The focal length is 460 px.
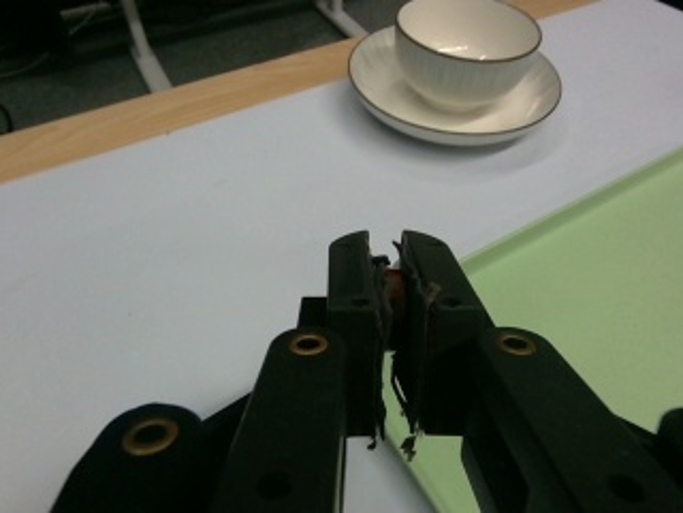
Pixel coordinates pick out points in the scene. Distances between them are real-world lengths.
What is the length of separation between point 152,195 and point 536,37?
31.7 centimetres

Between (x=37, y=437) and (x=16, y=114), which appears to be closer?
(x=37, y=437)

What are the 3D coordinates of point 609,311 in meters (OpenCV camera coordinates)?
(0.166, 0.034, 0.285)

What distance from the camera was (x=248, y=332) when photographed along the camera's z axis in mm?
273

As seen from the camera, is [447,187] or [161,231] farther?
[447,187]

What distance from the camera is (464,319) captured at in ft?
0.261

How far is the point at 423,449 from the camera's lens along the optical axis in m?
0.231

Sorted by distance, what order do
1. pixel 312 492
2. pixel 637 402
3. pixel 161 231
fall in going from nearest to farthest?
pixel 312 492 → pixel 637 402 → pixel 161 231

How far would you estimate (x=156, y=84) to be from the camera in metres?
1.463

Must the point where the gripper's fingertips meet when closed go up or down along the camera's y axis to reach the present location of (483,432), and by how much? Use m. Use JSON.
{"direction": "down", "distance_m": 0.021}

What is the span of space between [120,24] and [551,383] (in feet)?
7.007

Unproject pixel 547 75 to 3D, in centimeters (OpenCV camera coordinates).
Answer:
(17.9, -15.7, 40.1)

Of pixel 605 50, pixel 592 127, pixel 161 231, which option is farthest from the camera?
pixel 605 50

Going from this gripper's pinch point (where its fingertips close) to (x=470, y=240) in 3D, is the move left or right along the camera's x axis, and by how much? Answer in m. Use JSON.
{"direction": "right", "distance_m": 0.080}

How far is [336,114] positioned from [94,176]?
0.202 meters

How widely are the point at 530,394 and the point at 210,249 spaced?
0.901 ft

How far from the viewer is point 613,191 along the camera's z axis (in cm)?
34.3

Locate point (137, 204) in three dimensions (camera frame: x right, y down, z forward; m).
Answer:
(-0.148, -0.038, 0.335)

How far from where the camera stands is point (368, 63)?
0.422 meters

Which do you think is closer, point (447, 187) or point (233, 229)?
point (233, 229)

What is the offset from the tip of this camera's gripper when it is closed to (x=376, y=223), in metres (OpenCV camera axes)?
(0.015, -0.031, 0.215)

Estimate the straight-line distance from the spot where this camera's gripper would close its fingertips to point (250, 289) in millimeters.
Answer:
191

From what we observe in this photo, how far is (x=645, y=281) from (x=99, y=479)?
336 mm

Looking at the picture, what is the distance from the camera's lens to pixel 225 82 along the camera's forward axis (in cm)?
47.0

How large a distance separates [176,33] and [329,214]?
172.6 centimetres

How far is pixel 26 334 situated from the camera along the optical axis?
269 mm

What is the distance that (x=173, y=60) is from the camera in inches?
63.49
